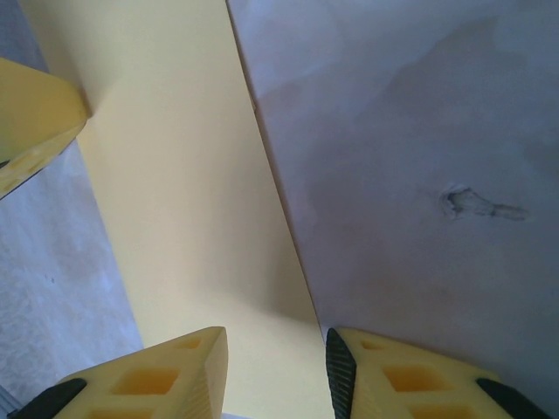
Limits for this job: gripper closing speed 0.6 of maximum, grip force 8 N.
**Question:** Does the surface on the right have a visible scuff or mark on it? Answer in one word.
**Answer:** Yes

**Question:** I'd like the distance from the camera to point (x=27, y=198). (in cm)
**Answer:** 19.6

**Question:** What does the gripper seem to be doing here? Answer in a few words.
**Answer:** Reaching toward a flat yellowish sheet

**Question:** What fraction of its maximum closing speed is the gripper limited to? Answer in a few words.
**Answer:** 0.6 of maximum

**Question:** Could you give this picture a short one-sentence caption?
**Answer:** A yellow gripper hovers over the edge of a flat, pale yellow piece on a mottled grey surface.

